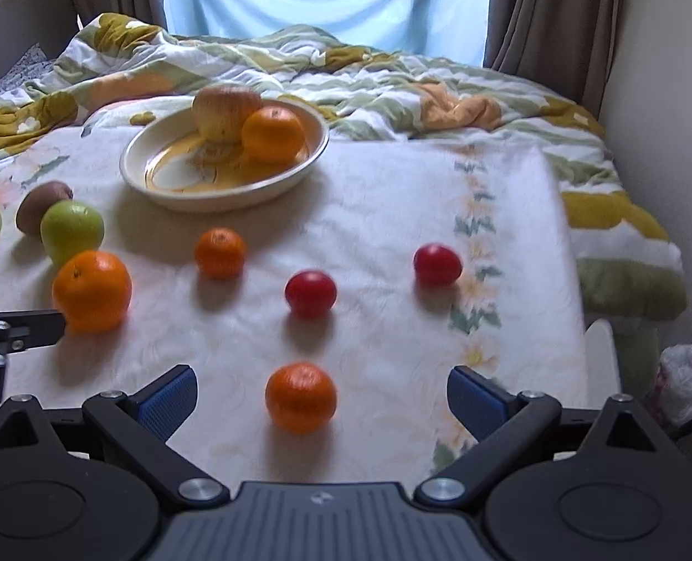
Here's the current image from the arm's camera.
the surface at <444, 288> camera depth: 28 centimeters.
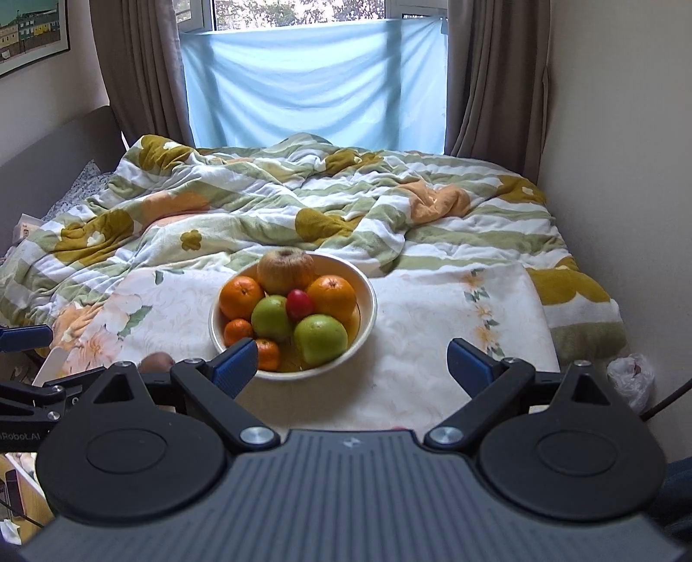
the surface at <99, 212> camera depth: 88 centimeters.
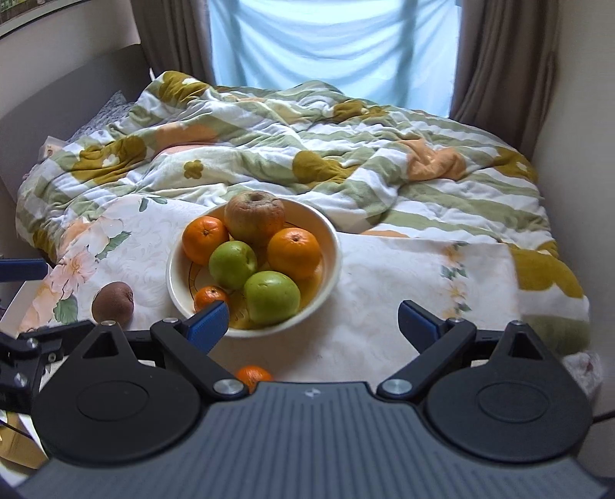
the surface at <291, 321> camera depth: 25 centimeters.
